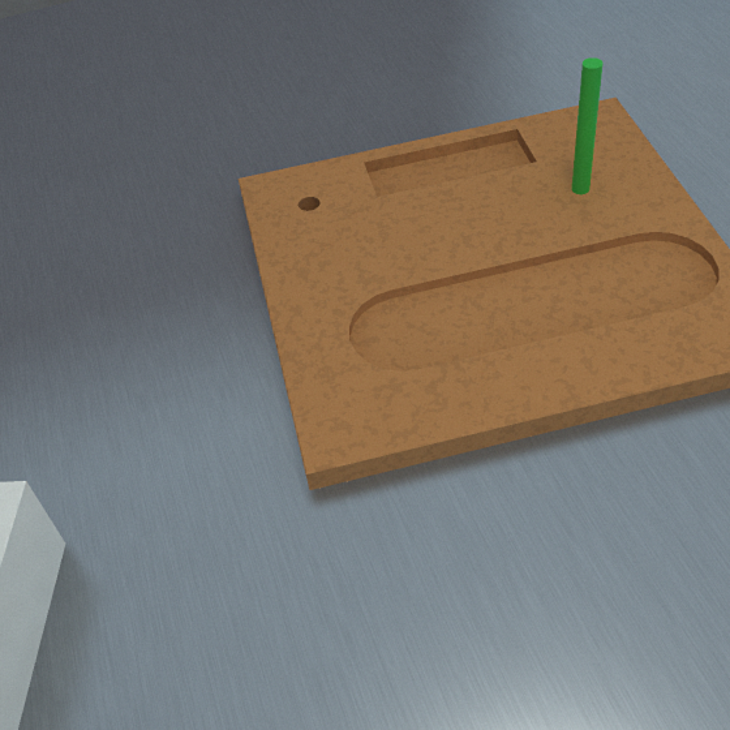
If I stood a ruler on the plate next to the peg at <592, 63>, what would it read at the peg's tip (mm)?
62

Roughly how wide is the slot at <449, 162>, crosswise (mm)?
27

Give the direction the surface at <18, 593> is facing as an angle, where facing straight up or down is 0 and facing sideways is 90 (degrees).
90

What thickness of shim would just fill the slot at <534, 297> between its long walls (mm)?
45

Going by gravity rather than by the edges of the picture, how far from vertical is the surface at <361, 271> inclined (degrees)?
90

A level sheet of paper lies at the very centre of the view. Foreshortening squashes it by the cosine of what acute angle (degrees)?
42

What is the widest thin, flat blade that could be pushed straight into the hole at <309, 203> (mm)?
10

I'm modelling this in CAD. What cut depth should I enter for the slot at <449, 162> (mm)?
6

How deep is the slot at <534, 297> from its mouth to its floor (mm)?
5

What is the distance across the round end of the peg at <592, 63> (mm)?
8

